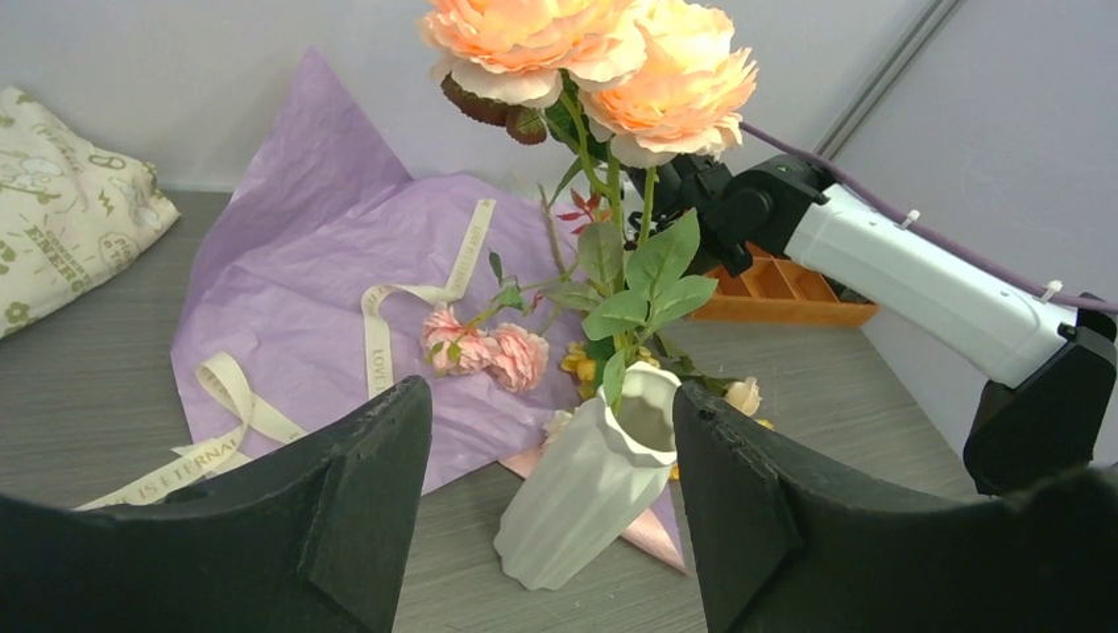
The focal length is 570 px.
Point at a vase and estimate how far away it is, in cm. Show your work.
Position in the image: (595, 482)
Edges: (551, 444), (640, 513)
Size in the image = √((640 − 551)² + (513 − 444)²) = 113 px
Real size ≈ 7.3 cm
Depth = focal length × real size / size in the image = 570 × 7.3 / 113 = 36.8 cm
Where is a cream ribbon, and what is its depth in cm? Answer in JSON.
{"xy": [215, 455], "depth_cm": 46.3}
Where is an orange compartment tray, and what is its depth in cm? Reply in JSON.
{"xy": [782, 293], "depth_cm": 84.3}
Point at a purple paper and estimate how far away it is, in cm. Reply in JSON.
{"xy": [331, 227], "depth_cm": 65.6}
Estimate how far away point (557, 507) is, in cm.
39.6
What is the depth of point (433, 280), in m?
0.670
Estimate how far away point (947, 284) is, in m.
0.382
